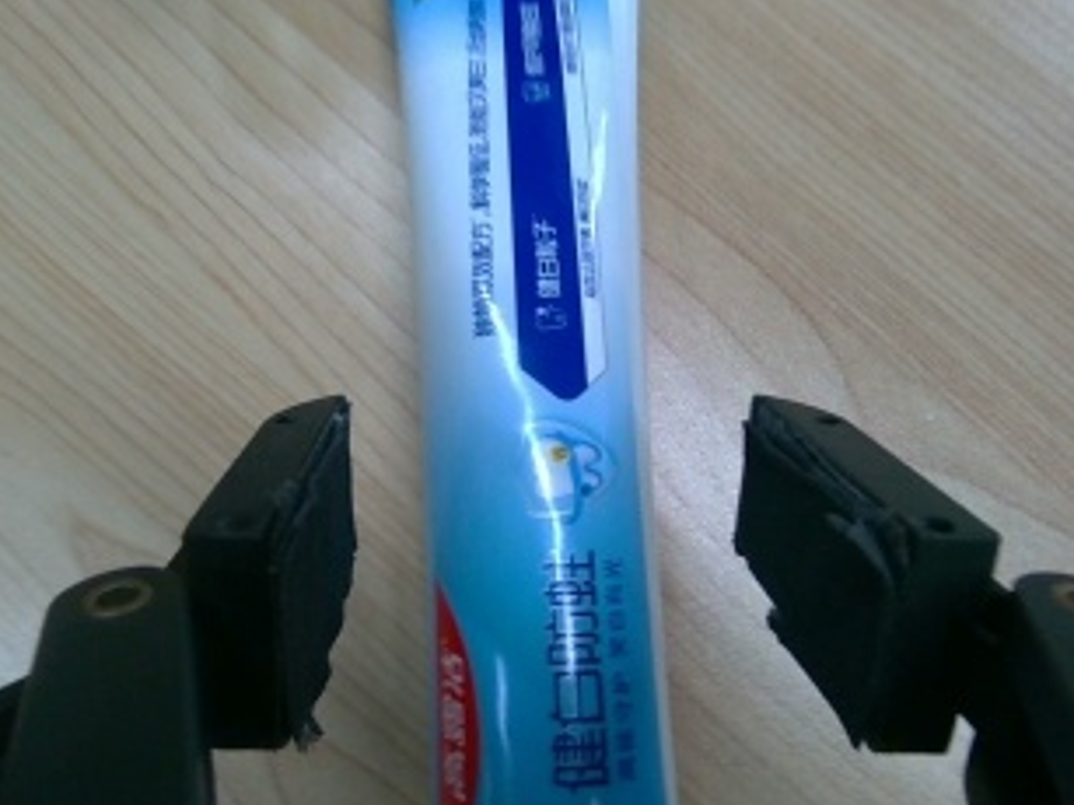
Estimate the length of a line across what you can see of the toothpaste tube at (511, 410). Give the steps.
Physical size: about 3.6 cm
Edge pixels: (425, 415), (641, 403)
Size in the image = sqrt((641 - 425)^2 + (415 - 403)^2) = 216 px
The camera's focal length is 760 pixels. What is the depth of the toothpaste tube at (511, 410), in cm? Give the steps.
Depth = focal length * physical size / size in the image = 760 * 3.6 / 216 = 12.7 cm
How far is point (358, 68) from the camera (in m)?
0.174
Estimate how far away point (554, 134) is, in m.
0.138
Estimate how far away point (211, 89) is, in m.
0.176
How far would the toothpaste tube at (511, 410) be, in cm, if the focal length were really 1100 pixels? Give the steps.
Depth = focal length * physical size / size in the image = 1100 * 3.6 / 216 = 18.3 cm
